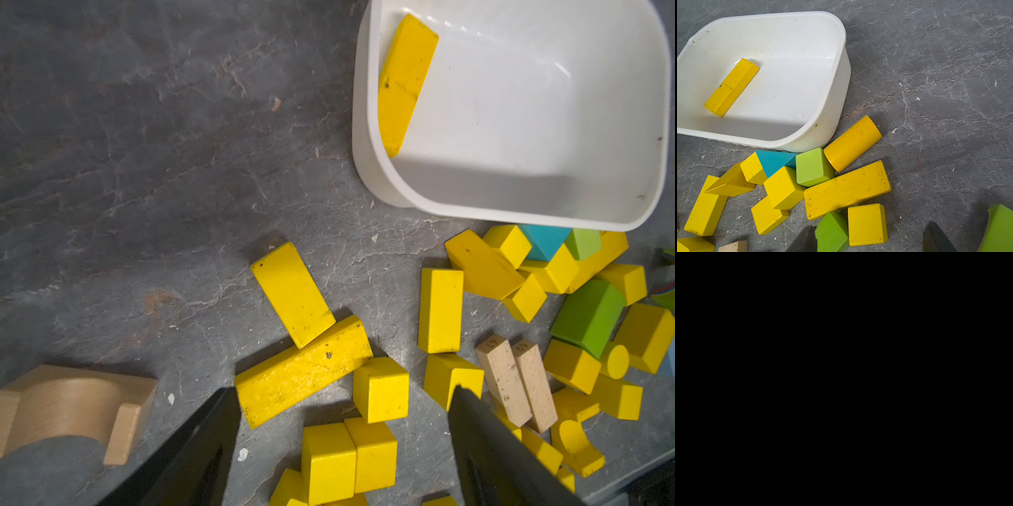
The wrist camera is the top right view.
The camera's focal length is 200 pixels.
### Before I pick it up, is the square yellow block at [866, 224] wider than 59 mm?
No.

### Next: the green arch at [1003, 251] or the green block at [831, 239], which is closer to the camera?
The green arch.

